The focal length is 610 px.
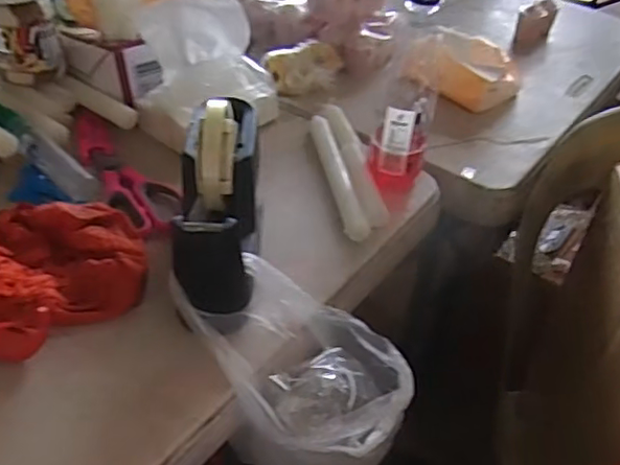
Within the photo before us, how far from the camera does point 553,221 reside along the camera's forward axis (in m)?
1.17

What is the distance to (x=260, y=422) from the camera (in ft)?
1.46

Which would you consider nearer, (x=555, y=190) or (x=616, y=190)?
(x=616, y=190)

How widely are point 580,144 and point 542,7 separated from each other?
1.124 ft

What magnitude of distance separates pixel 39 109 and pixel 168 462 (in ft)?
1.46

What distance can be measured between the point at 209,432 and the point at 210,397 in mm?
25

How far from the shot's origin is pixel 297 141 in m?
0.70

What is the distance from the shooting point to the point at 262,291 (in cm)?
49.5

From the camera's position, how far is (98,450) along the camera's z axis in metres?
0.41

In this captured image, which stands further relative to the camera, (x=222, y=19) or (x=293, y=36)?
(x=293, y=36)

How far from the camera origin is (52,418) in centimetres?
42.7

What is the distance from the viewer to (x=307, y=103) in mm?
762

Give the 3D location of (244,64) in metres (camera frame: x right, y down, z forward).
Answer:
(-0.075, -0.191, 0.727)

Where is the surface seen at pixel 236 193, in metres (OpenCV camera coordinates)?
(-0.058, -0.030, 0.501)

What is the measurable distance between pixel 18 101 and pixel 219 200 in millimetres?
339

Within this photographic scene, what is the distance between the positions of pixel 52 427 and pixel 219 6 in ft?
1.54

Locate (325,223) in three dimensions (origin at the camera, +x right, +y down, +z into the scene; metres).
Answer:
(0.016, -0.008, 0.595)

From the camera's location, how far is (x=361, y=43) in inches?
32.25

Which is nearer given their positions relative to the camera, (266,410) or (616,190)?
(266,410)

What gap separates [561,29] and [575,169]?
38.2 centimetres

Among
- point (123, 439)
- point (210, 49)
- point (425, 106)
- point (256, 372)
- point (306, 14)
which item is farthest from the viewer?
point (306, 14)

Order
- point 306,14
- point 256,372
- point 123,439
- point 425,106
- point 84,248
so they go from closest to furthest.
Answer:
point 123,439 → point 256,372 → point 84,248 → point 425,106 → point 306,14

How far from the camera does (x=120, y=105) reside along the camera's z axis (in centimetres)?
68.5
